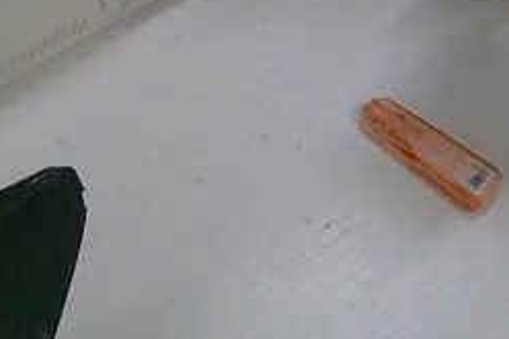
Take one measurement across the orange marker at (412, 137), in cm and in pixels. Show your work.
Physical size: about 8.4 cm
Edge pixels: (368, 105), (493, 197)
Size in the image = sqrt((493 - 368)^2 + (197 - 105)^2) = 155 px
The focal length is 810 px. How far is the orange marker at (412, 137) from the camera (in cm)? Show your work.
Depth = focal length * physical size / size in the image = 810 * 8.4 / 155 = 43.9 cm
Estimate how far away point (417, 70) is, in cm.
46.7
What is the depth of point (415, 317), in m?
0.395
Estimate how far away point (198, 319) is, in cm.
39.2
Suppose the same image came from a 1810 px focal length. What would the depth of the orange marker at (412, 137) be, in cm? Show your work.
Depth = focal length * physical size / size in the image = 1810 * 8.4 / 155 = 98.1 cm
